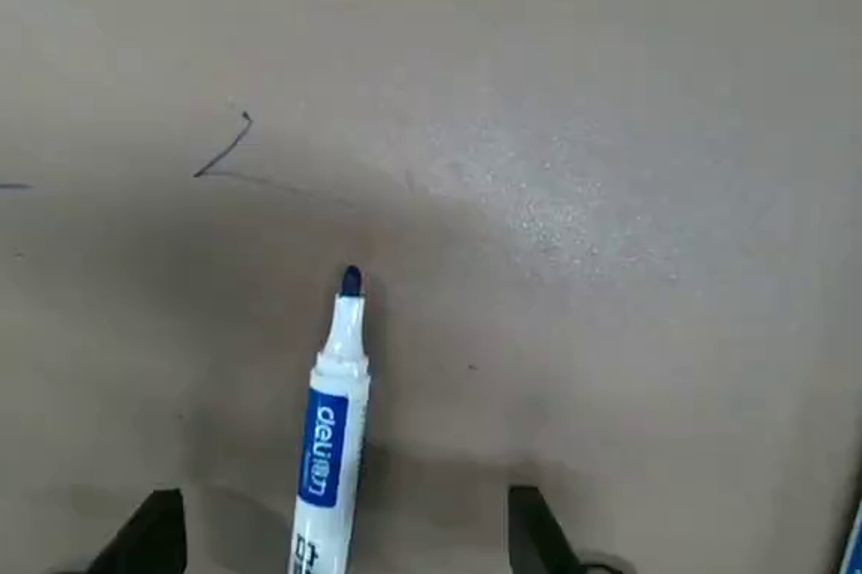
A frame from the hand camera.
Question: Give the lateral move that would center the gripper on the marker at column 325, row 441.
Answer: left 0.5 cm

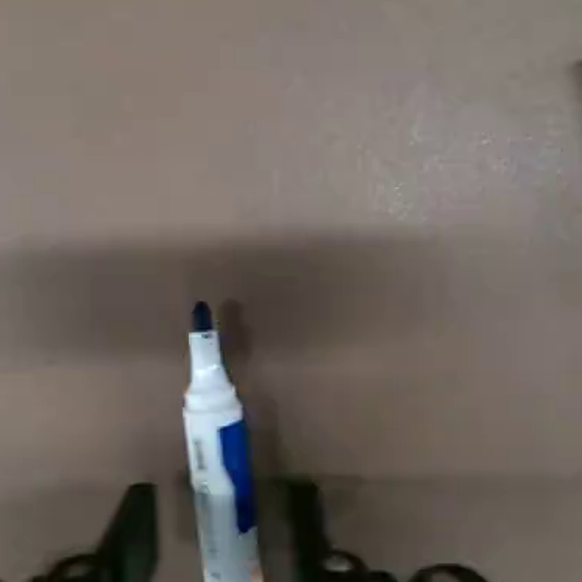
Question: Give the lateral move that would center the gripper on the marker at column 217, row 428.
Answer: left 0.1 cm

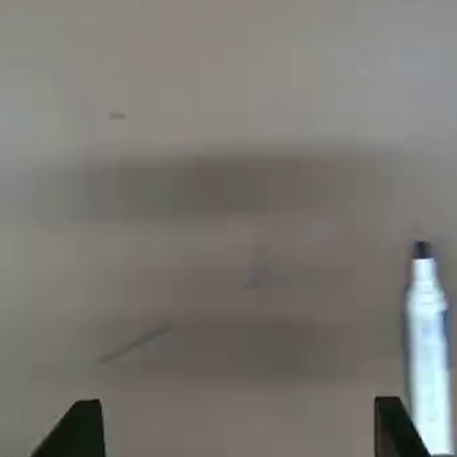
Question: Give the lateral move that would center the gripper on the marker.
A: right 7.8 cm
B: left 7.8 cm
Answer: A

